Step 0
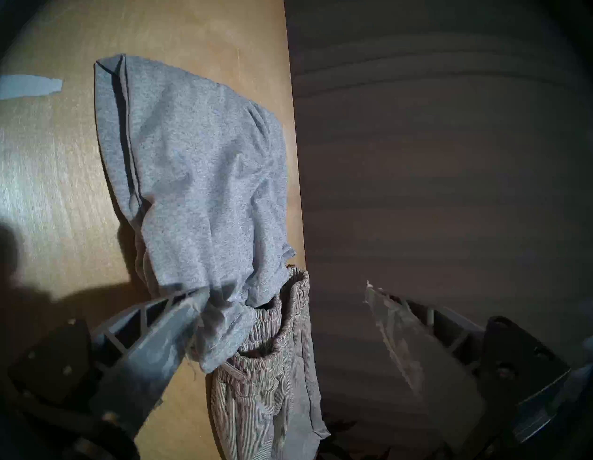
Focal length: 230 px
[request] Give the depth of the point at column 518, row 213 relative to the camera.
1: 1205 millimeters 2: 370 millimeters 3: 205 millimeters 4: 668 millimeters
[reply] 4
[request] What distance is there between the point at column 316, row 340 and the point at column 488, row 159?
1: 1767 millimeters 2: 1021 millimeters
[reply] 2
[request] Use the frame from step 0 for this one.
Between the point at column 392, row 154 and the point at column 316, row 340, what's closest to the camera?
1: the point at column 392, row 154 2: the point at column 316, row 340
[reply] 1
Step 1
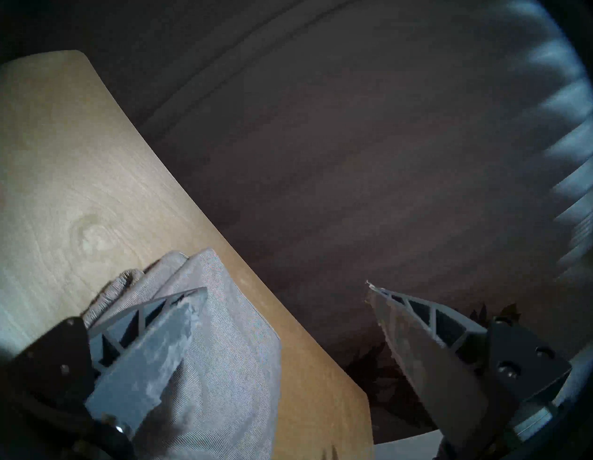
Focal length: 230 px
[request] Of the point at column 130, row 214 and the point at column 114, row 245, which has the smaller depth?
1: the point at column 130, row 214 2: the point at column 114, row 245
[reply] 2
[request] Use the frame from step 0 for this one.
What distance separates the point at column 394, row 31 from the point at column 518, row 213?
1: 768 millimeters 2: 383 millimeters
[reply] 1
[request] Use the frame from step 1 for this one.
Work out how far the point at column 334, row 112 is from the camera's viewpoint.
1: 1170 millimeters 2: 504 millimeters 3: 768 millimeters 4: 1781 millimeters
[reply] 3
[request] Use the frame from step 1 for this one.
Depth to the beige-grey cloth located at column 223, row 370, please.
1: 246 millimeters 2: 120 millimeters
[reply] 1
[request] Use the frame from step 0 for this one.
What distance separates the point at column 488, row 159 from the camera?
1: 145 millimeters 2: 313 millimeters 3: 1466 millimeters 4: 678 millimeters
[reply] 4
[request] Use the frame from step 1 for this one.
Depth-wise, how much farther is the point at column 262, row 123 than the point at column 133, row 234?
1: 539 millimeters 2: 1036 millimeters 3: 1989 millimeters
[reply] 1
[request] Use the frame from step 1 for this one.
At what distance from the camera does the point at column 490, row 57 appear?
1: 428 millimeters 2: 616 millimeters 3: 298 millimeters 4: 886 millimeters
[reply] 2
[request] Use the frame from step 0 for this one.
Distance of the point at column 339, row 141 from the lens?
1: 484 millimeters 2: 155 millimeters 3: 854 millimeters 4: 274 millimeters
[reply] 3
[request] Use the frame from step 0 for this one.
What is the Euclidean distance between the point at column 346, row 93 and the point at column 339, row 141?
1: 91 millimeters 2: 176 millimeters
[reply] 2
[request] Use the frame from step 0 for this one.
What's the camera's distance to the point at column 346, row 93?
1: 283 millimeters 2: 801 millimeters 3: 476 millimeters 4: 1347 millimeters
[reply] 2
